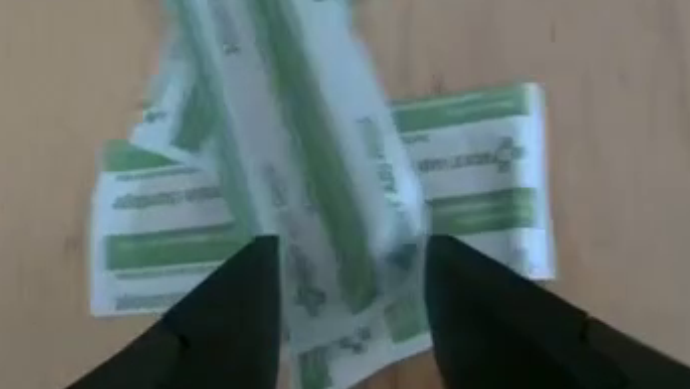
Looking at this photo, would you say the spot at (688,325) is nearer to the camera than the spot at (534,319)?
nope
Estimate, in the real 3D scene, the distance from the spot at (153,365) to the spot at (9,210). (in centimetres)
8.9
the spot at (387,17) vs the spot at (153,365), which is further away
spot at (387,17)
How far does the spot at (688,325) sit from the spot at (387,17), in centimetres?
7.5
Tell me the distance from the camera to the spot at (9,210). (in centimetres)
13.4
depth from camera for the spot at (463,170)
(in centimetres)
12.0
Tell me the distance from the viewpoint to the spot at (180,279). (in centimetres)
12.5
